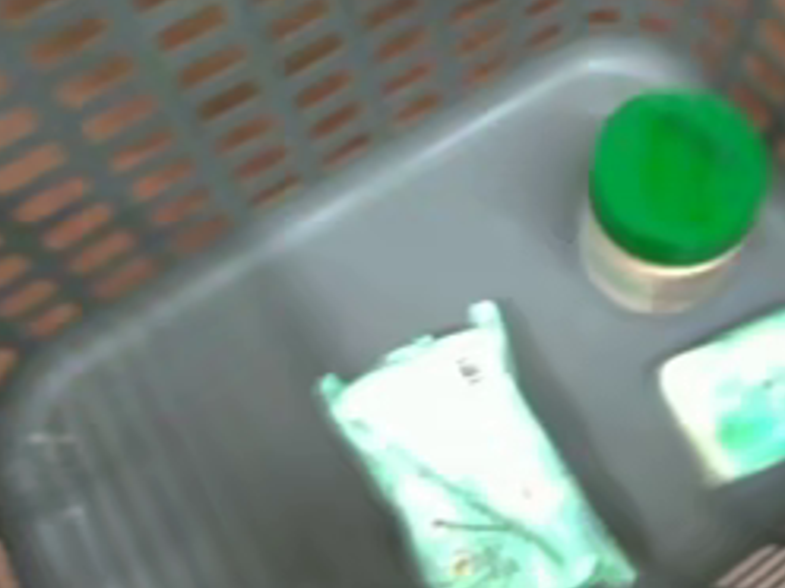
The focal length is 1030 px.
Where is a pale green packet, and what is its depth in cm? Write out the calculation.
Pixel: (511, 545)
Endpoints: (400, 519), (548, 446)
Size in the image = sqrt((548 - 400)^2 + (519 - 446)^2) = 165 px
Physical size ≈ 6.3 cm
Distance = focal length * physical size / size in the image = 1030 * 6.3 / 165 = 39.3 cm
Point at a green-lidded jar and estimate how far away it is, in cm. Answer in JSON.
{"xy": [682, 156], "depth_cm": 39.0}
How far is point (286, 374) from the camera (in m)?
0.44
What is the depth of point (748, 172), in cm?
38.4
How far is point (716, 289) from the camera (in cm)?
44.5
